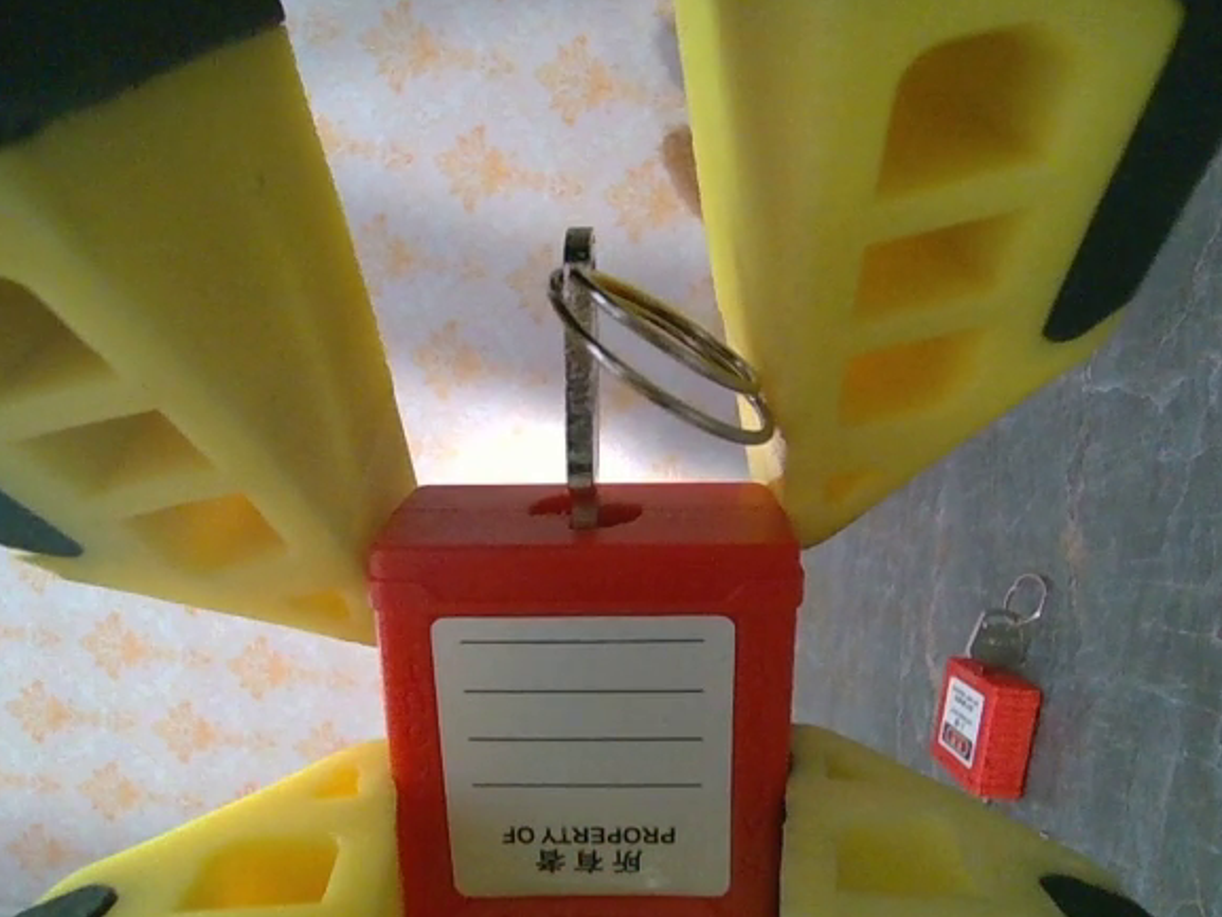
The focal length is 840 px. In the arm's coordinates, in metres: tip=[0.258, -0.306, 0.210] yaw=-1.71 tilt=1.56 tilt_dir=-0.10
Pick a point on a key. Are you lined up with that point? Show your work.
Key: at (581, 386)
Spot straight below the gripper: right of the image
Error right in the image ≈ 0.045 m (measured in the arm's xy plane; from this camera angle, the point appears left of the landing spot)
Error up in the image ≈ 0.002 m
Image right, in the arm's axes = (cos(yaw), sin(yaw)) = (cos(-1.71), sin(-1.71)) = (-0.139, -0.990)
Image up, in the arm's axes = (-sin(yaw), cos(yaw)) = (0.990, -0.139)
Move = error right × image right + error up × image up = 0.045 × (-0.139, -0.990) + 0.002 × (0.990, -0.139) = (-0.004, -0.045) m
Goal = tip + move = (0.258, -0.306) + (-0.004, -0.045) = (0.254, -0.351) m
Length of the move = √((-0.004)² + (-0.045)²) = 0.045 m
Lined up (within 0.02 m)? 0.045 ≥ 0.02, so no
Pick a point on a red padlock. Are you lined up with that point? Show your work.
Red padlock: at (581, 706)
Spot straight below the gripper: right of the image
Error right in the image ≈ 0.022 m (measured in the arm's xy plane; from this camera angle, the point appears left of the landing spot)
Error up in the image ≈ -0.011 m
Image right, in the arm's axes = (cos(yaw), sin(yaw)) = (cos(-1.71), sin(-1.71)) = (-0.139, -0.990)
Image up, in the arm's axes = (-sin(yaw), cos(yaw)) = (0.990, -0.139)
Move = error right × image right + error up × image up = 0.022 × (-0.139, -0.990) + (-0.011) × (0.990, -0.139) = (-0.014, -0.020) m
Goal = tip + move = (0.258, -0.306) + (-0.014, -0.020) = (0.244, -0.326) m
Length of the move = √((-0.014)² + (-0.020)²) = 0.024 m
Lined up (within 0.02 m)? 0.024 ≥ 0.02, so no
